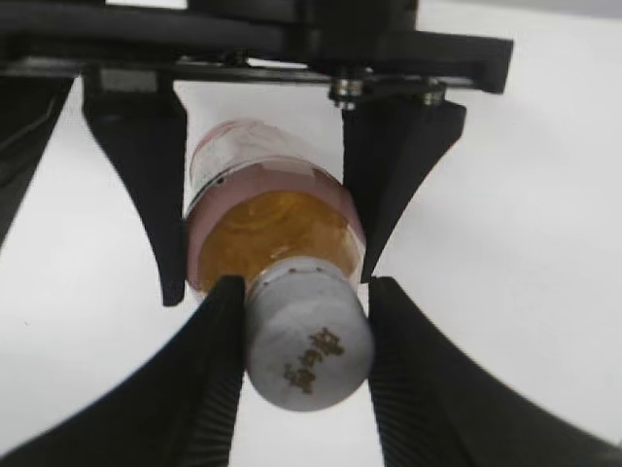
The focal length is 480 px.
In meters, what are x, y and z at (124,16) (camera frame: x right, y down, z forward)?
(-0.042, -0.044, 0.107)

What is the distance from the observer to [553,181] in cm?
36.7

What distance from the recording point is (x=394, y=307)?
0.10m

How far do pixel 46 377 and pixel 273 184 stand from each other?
0.27m

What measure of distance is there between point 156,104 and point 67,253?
227mm

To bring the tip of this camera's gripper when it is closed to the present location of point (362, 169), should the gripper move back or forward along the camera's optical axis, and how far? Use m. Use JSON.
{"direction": "forward", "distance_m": 0.053}

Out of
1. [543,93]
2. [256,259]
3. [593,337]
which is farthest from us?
[593,337]

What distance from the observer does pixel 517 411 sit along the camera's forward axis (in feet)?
0.22

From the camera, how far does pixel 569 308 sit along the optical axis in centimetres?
40.1

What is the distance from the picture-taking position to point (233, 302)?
4.10 inches

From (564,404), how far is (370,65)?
16.49 inches

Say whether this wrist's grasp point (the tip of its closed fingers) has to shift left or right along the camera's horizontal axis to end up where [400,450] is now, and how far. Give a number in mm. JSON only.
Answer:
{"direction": "right", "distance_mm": 18}

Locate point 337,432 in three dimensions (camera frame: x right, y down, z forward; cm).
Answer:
(1.9, 17.3, 38.3)

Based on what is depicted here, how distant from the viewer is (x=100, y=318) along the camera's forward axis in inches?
12.64

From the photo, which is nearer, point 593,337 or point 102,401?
point 102,401

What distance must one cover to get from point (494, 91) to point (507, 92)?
19.0 centimetres

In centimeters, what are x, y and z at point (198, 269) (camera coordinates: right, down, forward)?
(-3.4, 1.6, 14.0)

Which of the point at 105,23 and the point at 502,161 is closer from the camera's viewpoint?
the point at 105,23

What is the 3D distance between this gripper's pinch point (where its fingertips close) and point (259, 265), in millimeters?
24

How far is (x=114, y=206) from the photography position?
1.003 feet

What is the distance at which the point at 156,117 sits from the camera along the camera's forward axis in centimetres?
11.5

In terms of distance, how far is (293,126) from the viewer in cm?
31.6

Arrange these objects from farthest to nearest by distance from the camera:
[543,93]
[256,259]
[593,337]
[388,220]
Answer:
1. [593,337]
2. [543,93]
3. [388,220]
4. [256,259]

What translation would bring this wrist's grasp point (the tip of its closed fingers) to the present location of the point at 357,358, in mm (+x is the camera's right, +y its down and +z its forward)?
(11, 5, -18)

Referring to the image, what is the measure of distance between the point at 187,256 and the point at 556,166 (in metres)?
0.32

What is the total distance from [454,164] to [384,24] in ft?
0.83

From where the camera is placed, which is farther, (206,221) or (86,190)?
(86,190)
